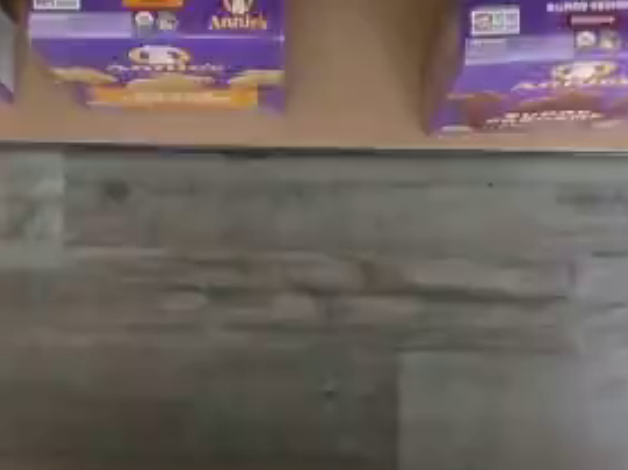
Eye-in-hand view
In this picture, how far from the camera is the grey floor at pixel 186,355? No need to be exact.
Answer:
99 centimeters
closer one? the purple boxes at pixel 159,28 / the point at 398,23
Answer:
the purple boxes at pixel 159,28
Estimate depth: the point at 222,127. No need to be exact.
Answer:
94 centimeters
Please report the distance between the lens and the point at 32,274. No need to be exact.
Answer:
100 centimeters
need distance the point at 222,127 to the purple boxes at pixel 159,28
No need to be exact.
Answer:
20 centimeters
